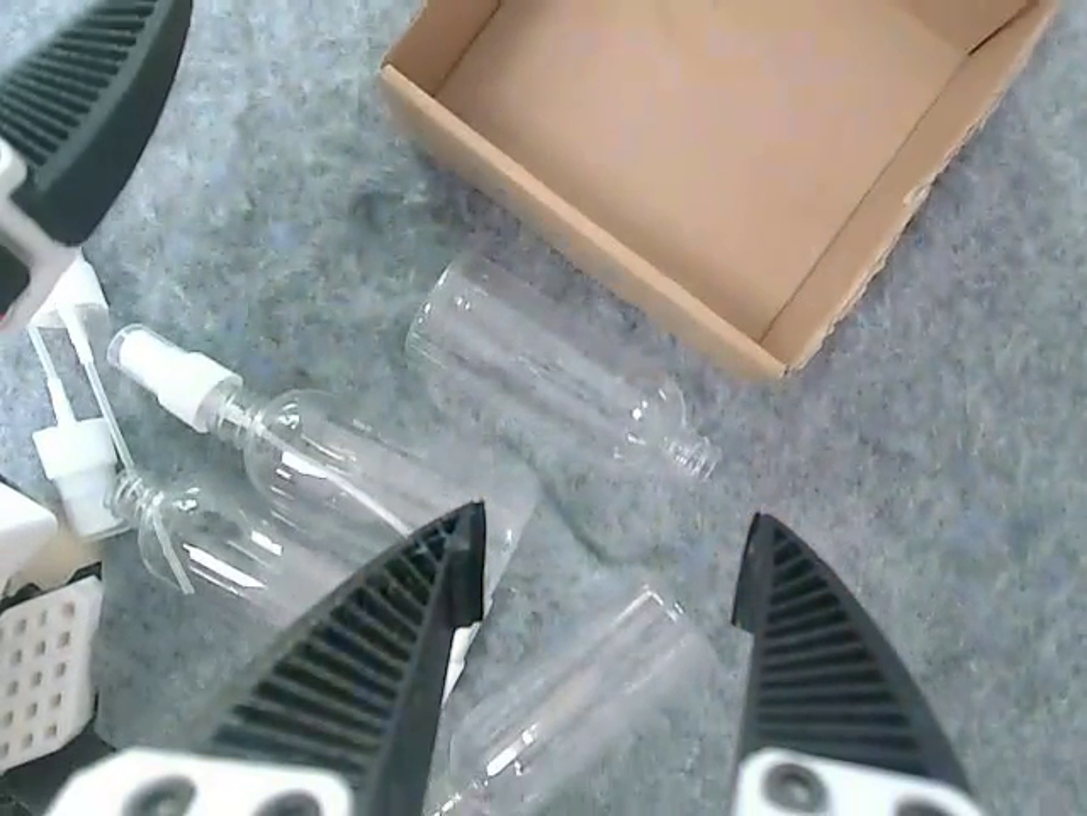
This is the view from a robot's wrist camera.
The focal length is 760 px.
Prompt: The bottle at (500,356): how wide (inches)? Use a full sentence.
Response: The bottle at (500,356) measures 1.8 inches across.

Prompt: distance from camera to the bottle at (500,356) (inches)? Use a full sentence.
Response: In camera coordinates, the bottle at (500,356) has a depth of 11.1 inches.

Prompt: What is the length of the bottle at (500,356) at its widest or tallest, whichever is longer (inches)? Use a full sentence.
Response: In the real world, the longest dimension of the bottle at (500,356) is about 4.8 inches.

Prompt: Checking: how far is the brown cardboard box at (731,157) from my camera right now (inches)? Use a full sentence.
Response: Seen from the camera, the brown cardboard box at (731,157) lies at a depth of 11.1 inches.

